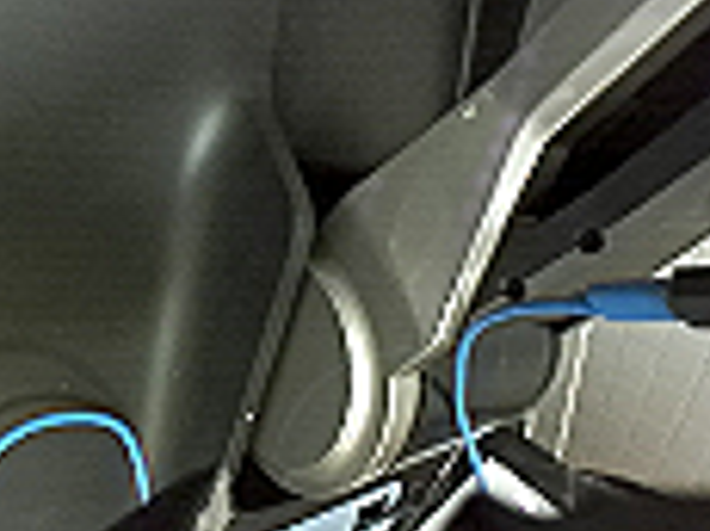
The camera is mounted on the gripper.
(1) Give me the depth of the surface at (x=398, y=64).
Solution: I'd say 33.3cm.
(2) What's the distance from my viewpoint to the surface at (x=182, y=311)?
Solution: Its depth is about 24.3cm.
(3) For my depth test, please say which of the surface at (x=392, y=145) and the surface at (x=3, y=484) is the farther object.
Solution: The surface at (x=392, y=145) is deeper.
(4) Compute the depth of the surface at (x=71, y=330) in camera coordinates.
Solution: Approximately 21.6cm.
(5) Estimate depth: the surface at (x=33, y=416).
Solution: It's about 21.5cm away.
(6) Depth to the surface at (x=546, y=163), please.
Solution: Roughly 22.0cm from the viewpoint.
